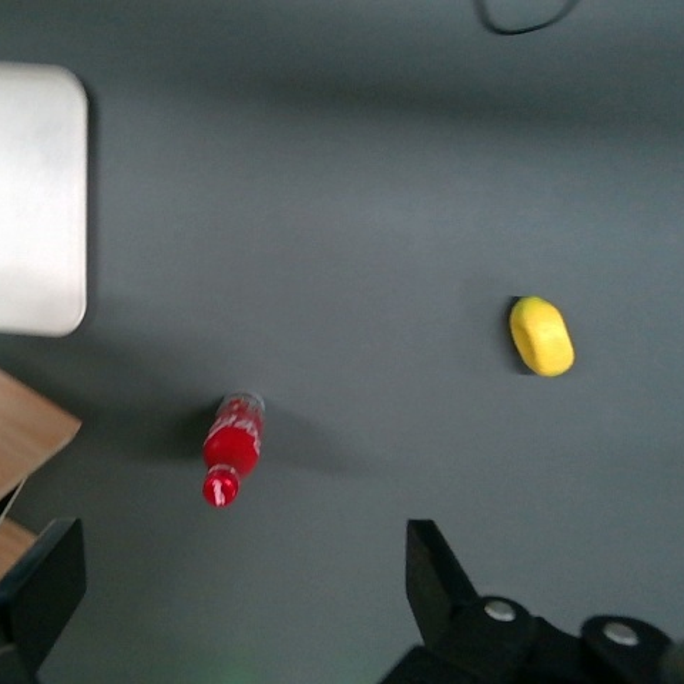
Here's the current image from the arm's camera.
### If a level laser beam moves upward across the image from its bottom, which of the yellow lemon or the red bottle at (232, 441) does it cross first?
the red bottle

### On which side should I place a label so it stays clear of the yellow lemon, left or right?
left

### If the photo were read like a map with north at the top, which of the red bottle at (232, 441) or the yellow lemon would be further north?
the yellow lemon

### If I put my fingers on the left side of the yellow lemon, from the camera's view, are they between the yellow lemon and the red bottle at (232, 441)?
yes

